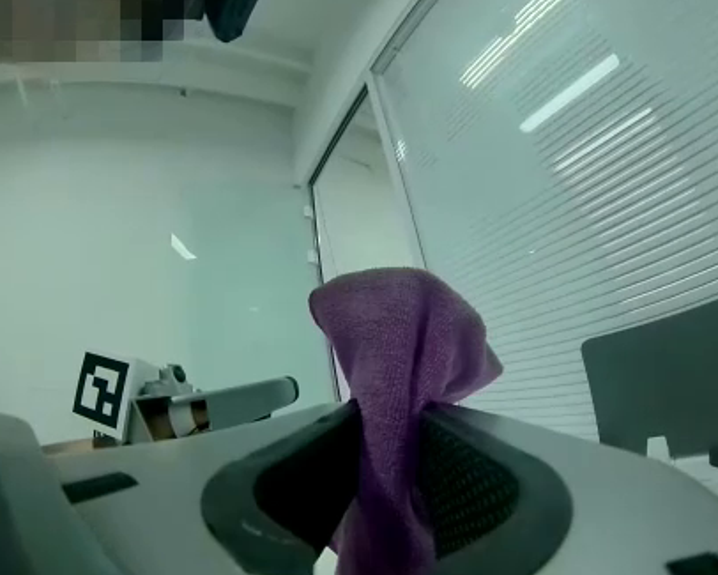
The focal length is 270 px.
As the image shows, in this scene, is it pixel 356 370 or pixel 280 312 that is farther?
pixel 280 312

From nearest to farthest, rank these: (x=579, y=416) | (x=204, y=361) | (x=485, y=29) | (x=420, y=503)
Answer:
(x=420, y=503)
(x=579, y=416)
(x=485, y=29)
(x=204, y=361)

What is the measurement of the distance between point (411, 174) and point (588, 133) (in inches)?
23.68

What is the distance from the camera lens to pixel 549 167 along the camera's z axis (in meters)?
0.477

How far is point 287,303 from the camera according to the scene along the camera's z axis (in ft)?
5.334

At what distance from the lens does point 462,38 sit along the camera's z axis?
64.8cm

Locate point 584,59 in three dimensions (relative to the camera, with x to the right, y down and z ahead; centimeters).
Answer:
(49.4, -50.7, 34.9)

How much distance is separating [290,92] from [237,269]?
6.042 ft

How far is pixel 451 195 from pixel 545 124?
32.9 cm

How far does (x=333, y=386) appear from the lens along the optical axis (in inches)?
61.02

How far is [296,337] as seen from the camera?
158.1 centimetres

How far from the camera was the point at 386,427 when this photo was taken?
9.8 cm

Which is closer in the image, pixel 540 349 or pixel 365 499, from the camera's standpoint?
pixel 365 499

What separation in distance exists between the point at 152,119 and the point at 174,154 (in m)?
0.536

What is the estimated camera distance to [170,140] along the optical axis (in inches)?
68.67

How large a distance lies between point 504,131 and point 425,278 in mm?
703

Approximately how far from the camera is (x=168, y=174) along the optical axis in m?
1.651

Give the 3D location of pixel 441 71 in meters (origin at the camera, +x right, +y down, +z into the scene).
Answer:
(0.279, -0.768, 0.751)

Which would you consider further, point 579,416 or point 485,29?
point 485,29

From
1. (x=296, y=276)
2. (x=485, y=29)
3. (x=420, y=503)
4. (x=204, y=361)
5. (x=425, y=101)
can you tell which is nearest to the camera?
(x=420, y=503)

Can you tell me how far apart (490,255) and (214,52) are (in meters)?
2.809

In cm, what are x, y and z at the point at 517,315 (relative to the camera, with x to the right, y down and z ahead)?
(37.3, 7.2, 56.9)

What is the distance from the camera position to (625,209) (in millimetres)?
347
